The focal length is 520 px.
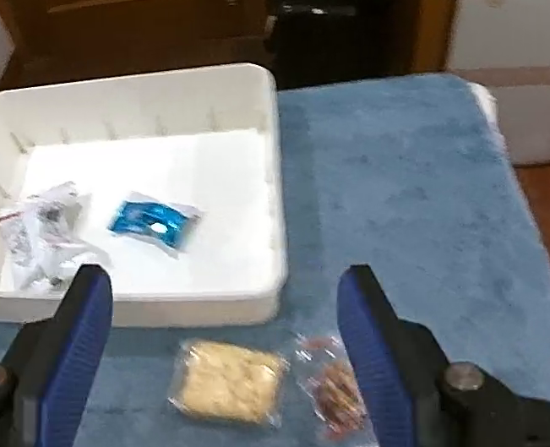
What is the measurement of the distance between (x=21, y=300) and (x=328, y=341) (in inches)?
10.19

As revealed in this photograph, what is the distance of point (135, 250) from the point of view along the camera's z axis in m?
0.494

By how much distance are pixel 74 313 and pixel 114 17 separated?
1708 millimetres

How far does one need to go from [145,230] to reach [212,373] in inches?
6.37

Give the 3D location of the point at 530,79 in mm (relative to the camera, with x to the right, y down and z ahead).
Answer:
(594, -304, 1050)

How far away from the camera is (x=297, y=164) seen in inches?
21.13

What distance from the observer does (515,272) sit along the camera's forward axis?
1.489ft

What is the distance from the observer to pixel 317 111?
57.2 centimetres

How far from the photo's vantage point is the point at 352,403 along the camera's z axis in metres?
0.382

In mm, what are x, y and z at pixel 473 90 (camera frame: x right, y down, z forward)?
(244, -152, 581)

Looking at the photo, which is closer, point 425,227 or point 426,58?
point 425,227

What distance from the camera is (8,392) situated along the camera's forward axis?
7.4cm

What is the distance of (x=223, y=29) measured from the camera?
1.643 m

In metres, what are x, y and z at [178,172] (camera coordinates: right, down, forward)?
(-0.102, -0.053, 0.541)

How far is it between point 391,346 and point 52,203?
0.457 meters

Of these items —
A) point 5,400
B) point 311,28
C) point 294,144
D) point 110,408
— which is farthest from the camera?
point 311,28

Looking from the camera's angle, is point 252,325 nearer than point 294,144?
Yes

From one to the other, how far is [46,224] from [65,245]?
29 millimetres

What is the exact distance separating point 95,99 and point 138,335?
0.255m

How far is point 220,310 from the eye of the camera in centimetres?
40.6

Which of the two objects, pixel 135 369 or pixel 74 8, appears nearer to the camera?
pixel 135 369

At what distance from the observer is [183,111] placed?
1.772ft

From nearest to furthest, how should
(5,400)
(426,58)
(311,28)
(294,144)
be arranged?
(5,400)
(294,144)
(426,58)
(311,28)
